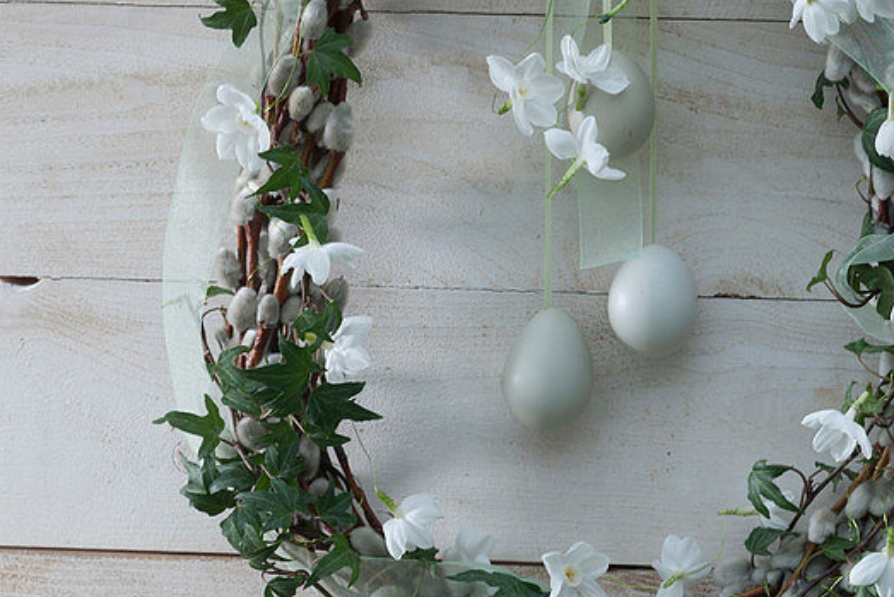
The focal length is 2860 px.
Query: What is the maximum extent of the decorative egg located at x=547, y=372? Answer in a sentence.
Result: It's about 6 cm long.
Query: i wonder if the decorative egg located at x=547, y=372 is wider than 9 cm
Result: no
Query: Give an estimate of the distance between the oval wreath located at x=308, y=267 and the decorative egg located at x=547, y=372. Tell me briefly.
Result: approx 12 cm
